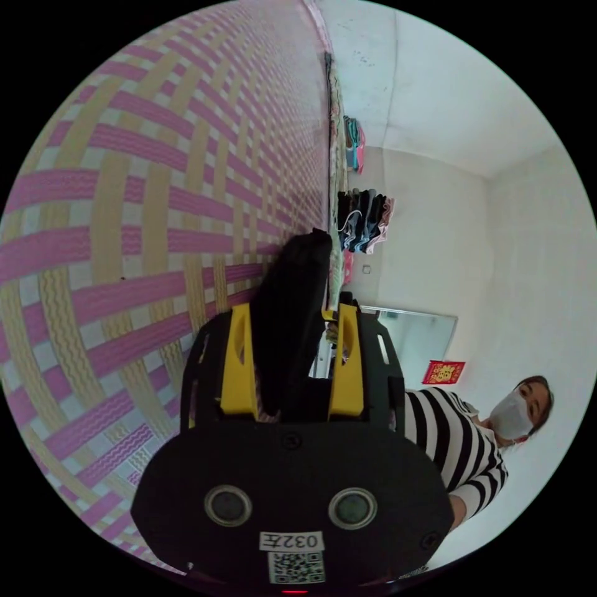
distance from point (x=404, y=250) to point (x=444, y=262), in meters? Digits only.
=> 0.574
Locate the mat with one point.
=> (x=155, y=206)
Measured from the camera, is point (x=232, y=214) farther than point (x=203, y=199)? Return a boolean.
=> True
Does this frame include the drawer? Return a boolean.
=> False
